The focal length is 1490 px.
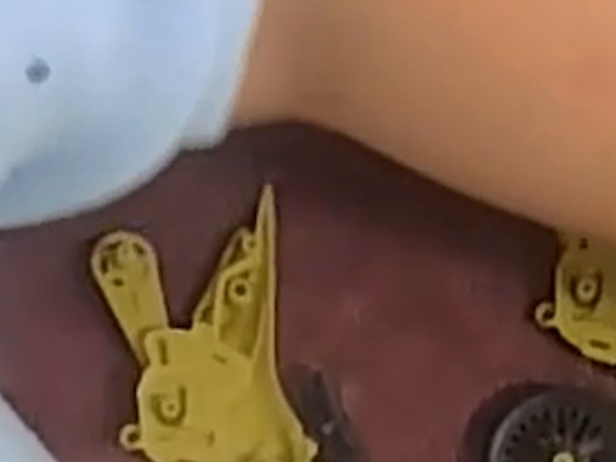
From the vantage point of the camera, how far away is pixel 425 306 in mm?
391

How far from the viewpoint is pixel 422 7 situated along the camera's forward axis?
285 mm

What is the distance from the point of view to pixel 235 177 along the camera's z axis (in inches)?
15.68

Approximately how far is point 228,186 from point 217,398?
58 mm

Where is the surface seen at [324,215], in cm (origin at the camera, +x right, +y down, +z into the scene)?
(0.4, -0.4, 39.7)

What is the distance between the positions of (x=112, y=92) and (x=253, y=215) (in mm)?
132

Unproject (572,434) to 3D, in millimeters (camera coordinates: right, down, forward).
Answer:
(67, 52, 376)

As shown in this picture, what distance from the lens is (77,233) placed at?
1.284ft

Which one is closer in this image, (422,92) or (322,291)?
(422,92)

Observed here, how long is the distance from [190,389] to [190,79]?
0.126 m

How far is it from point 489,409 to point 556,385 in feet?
0.060

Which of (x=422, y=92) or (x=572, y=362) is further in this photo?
(x=572, y=362)

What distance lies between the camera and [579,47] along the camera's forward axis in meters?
0.279

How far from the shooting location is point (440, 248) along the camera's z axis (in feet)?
1.287

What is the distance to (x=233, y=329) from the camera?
0.387m

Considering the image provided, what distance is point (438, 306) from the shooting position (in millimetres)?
391

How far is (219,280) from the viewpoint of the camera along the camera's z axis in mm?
389

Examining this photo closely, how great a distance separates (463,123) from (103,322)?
0.131 meters

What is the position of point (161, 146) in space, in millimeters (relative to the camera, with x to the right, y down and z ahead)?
(-29, -17, 290)

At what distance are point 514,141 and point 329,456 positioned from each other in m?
0.113
